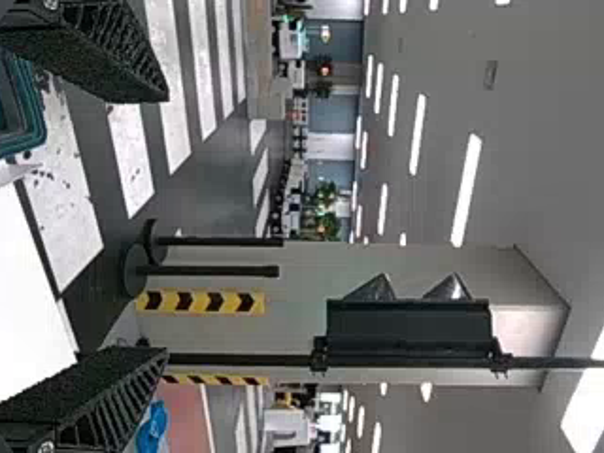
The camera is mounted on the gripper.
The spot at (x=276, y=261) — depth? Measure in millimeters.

around 2972 millimeters

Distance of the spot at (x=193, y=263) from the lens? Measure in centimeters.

around 298.5 centimeters

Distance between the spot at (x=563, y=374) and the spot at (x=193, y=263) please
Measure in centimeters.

around 255.1 centimeters

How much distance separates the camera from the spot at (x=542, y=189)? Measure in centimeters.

around 277.9 centimeters

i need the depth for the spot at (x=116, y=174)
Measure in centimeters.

around 230.8 centimeters

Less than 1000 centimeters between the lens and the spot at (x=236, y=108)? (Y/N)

Y

